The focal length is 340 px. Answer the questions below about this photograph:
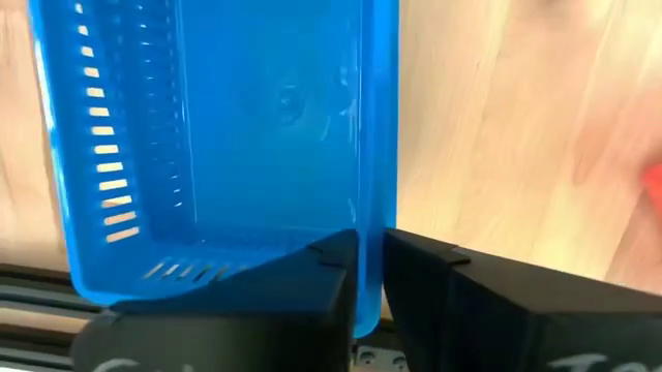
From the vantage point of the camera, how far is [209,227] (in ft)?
0.68

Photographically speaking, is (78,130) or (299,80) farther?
(299,80)

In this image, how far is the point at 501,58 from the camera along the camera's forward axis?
0.19m

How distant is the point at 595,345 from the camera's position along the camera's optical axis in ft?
0.12

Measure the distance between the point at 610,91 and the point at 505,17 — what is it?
79mm

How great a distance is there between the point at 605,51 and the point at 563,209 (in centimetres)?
9.7

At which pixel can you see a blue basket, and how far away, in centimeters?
(229,123), 19.5 centimeters

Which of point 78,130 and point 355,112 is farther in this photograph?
point 355,112

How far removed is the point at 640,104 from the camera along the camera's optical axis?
0.649 feet

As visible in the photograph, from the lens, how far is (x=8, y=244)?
24.5 centimetres

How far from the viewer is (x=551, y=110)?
20.1cm

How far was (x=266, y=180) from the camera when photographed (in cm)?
20.2

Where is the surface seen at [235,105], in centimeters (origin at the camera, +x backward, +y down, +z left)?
(-19.3, -4.8, 5.7)

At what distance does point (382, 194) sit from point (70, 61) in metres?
0.13

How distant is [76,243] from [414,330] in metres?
0.13

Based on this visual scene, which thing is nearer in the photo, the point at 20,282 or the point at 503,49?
the point at 503,49

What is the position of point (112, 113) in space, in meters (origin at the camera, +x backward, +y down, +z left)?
(-0.146, -0.034, 0.098)

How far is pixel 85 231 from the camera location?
0.13 m
